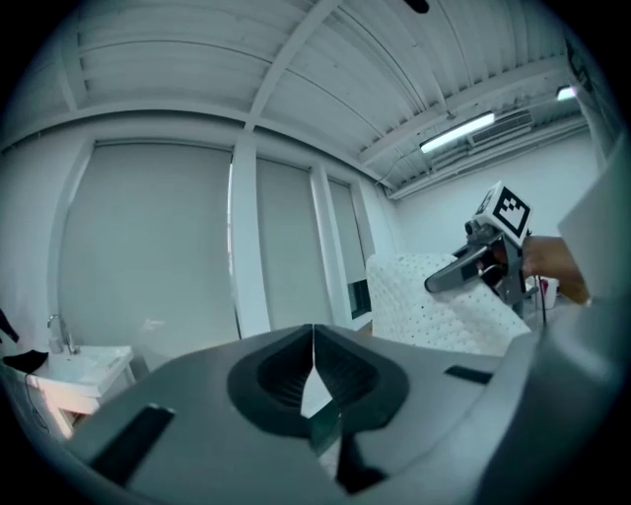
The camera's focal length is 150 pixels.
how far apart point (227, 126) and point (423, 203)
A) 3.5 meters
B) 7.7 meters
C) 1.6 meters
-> A
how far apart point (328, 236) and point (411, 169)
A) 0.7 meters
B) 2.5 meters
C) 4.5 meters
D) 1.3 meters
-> B
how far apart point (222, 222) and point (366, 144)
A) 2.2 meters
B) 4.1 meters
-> A
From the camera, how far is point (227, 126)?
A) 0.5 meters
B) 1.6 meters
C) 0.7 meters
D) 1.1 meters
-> D
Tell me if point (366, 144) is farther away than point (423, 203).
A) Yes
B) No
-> B
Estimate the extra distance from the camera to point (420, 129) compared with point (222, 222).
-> 0.2 meters
